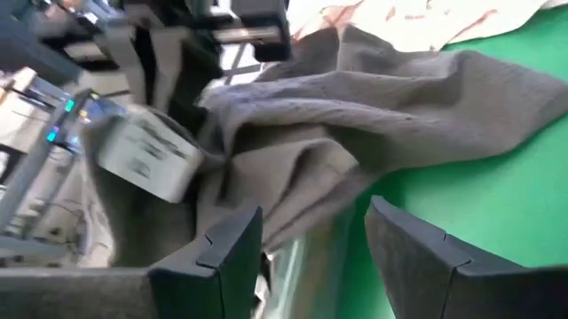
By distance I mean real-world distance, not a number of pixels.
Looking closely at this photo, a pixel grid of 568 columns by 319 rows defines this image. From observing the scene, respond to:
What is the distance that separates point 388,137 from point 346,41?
123 mm

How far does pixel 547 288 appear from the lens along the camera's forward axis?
0.039 m

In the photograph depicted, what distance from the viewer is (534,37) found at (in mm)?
317

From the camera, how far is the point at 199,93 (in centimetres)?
21.3

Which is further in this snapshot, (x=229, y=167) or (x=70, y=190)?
(x=70, y=190)

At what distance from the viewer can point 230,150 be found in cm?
22.3

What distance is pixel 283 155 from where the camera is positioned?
21.0 centimetres

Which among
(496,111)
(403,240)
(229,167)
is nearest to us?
(403,240)

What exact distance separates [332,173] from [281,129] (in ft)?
0.174

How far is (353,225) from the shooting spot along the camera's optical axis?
325 mm

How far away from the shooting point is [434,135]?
25.1 centimetres

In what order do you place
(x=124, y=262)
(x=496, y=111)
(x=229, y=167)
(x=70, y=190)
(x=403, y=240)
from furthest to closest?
(x=70, y=190), (x=496, y=111), (x=229, y=167), (x=124, y=262), (x=403, y=240)

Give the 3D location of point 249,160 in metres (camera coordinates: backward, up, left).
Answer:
(-0.218, 0.001, 0.028)

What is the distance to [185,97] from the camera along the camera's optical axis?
201 mm

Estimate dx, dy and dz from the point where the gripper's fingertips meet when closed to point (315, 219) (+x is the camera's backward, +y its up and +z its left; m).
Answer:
(-0.108, -0.024, -0.012)

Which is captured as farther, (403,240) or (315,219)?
(315,219)

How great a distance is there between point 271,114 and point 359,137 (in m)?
0.081

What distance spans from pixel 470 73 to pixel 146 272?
32.8 cm

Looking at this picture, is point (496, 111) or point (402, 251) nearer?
point (402, 251)

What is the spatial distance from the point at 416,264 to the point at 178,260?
5.7cm

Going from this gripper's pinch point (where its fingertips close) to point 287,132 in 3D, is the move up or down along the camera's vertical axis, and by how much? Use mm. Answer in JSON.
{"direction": "up", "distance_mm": 42}

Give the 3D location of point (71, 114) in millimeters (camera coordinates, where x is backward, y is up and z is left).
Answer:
(-2221, 370, 1681)

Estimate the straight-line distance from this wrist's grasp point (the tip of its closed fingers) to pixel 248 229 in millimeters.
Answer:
38

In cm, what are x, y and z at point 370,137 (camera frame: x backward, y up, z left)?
(-24.8, 2.1, -7.2)

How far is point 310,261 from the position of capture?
0.774 ft

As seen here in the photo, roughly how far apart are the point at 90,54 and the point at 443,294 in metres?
0.271

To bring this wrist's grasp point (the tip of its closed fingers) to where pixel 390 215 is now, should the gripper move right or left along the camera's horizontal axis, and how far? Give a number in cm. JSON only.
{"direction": "right", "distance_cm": 2.1}
